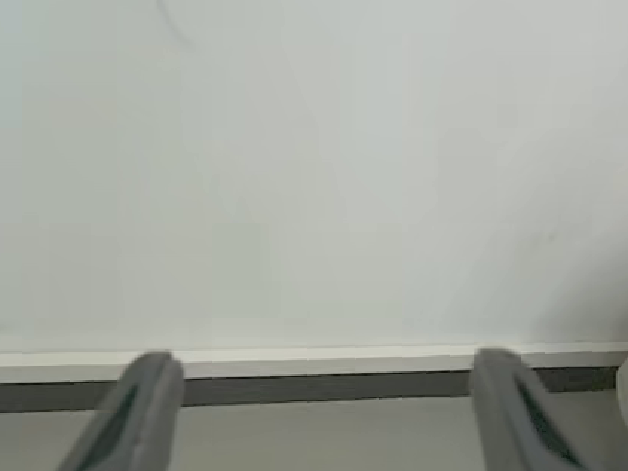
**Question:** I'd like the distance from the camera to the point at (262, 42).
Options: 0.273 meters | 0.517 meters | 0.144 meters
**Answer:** 0.517 meters

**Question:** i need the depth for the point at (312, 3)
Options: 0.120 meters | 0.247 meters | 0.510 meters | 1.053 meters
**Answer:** 0.510 meters

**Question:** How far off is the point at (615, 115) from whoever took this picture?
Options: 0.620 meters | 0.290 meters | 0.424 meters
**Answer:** 0.620 meters

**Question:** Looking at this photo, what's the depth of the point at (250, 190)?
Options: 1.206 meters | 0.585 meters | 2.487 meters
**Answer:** 0.585 meters

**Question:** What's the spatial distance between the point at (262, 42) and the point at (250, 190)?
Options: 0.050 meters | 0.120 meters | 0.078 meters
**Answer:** 0.120 meters

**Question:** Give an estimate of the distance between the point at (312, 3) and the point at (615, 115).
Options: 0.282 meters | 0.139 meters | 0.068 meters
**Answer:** 0.282 meters

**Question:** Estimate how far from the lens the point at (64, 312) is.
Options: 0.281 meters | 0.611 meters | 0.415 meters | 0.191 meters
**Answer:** 0.611 meters

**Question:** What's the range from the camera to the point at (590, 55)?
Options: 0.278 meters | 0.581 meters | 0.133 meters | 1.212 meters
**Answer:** 0.581 meters

